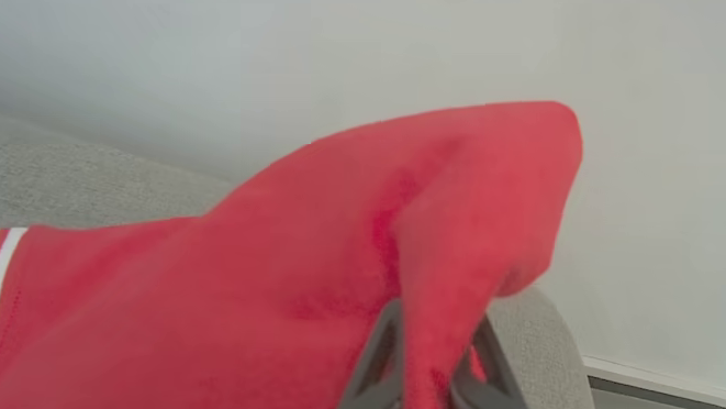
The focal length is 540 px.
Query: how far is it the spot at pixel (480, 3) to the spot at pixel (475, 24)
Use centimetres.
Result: 1.3
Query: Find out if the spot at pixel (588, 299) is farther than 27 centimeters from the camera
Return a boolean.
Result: True
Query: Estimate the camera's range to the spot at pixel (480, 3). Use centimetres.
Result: 34.6
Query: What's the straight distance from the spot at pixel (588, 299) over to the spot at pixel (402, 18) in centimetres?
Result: 31.9
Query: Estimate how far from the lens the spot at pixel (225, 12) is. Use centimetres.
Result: 37.5
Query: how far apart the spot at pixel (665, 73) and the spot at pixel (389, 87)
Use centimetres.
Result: 18.7
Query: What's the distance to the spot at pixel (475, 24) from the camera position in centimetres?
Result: 35.4
